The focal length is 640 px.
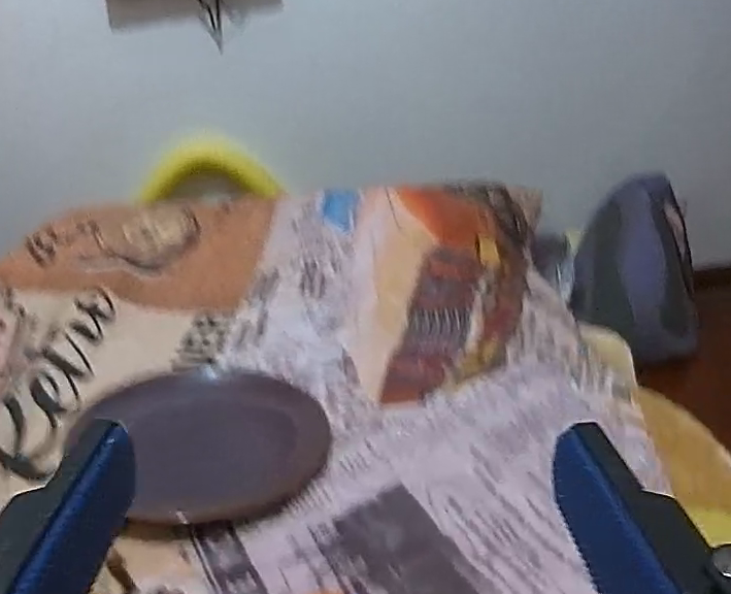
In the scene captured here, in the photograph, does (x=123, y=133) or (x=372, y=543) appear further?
(x=123, y=133)

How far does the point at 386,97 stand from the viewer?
1444 mm

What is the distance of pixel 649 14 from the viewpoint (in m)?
1.377

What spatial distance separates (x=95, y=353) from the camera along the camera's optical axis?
56.9cm

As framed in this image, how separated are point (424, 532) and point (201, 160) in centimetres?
124.2

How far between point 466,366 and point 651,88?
128.4cm

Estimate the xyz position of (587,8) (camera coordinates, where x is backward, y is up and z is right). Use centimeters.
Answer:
(-136.8, 69.0, 54.4)

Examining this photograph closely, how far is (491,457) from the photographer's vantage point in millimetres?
420

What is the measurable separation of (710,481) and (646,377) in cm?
110.9

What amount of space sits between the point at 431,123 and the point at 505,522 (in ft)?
4.054

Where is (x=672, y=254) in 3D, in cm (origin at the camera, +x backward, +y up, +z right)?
(-140.2, 9.6, 73.7)

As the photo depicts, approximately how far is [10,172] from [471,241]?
1.297 meters

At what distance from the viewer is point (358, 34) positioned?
1373 millimetres

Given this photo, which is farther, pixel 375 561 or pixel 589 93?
pixel 589 93

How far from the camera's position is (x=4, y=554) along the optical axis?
0.235 feet

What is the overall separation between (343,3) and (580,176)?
2.408ft

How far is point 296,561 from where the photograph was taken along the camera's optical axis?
35.4cm

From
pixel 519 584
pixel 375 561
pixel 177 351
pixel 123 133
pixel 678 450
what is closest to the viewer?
pixel 519 584

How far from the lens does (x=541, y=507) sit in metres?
0.379

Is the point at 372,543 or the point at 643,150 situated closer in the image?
the point at 372,543

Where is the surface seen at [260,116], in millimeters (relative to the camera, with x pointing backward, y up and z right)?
(-1444, 424, -246)

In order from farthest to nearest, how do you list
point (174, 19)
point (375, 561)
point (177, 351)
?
point (174, 19), point (177, 351), point (375, 561)

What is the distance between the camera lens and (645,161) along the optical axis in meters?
1.551
